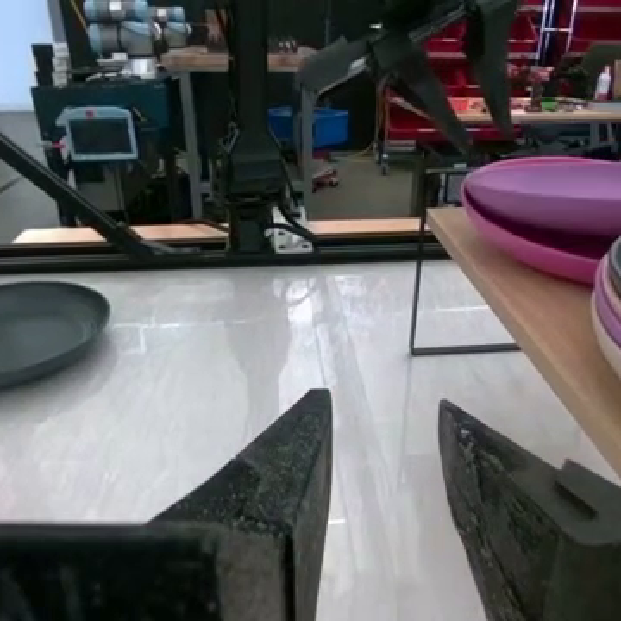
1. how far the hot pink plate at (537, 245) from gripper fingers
25.7 cm
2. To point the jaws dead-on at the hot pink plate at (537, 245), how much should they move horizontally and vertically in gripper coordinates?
right 11.6 cm and down 2.2 cm
